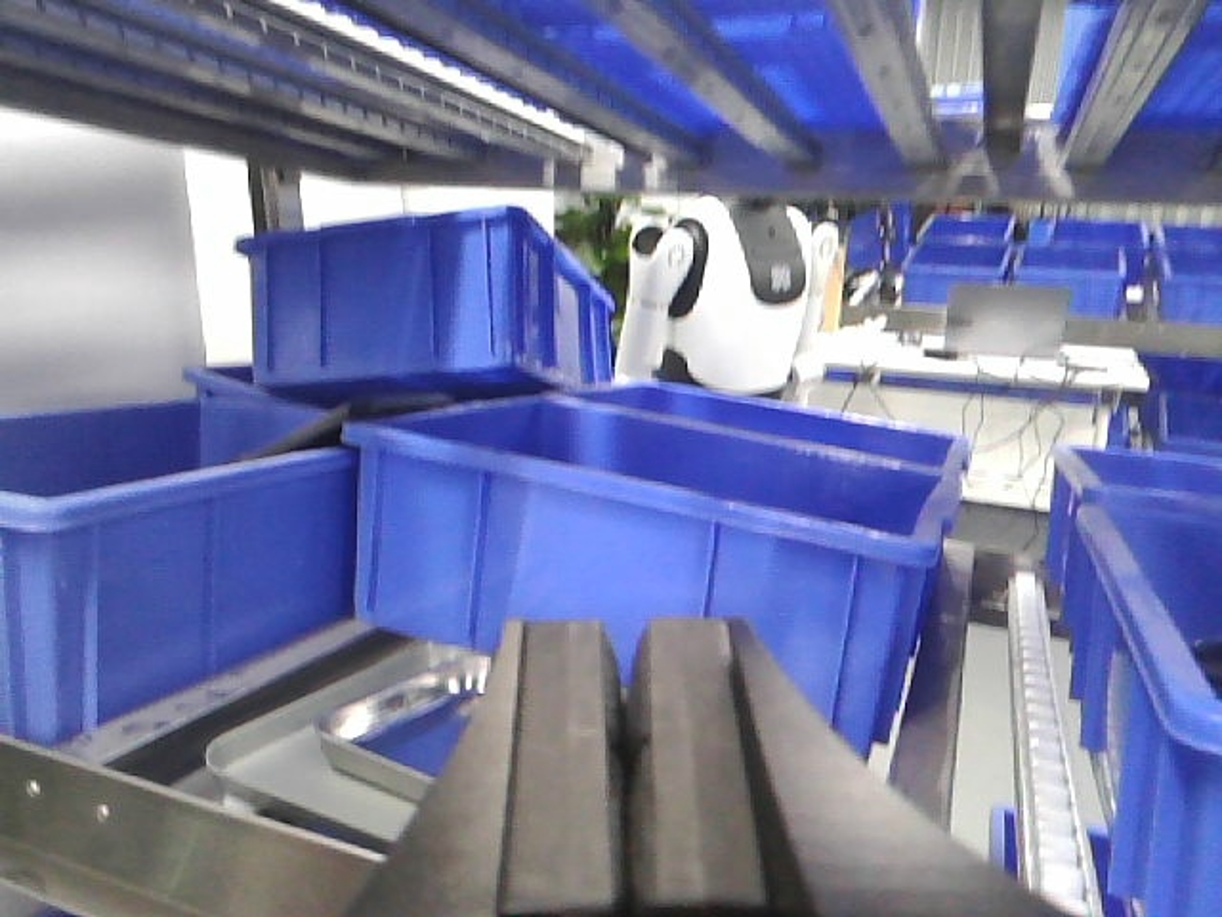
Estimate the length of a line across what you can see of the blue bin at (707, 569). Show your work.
True size ~ 47.0 cm
Edges: (361, 495), (919, 615)
Apparent size = sqrt((919 - 361)**2 + (615 - 495)**2) = 571 px
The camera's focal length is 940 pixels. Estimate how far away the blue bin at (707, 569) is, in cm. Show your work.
Distance = focal length * true size / apparent size = 940 * 47.0 / 571 = 77.4 cm
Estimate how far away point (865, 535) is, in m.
0.64
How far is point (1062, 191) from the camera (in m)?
1.14
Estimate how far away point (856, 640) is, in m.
0.65
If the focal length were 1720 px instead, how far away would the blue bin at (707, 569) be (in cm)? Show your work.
Distance = focal length * true size / apparent size = 1720 * 47.0 / 571 = 141.6 cm
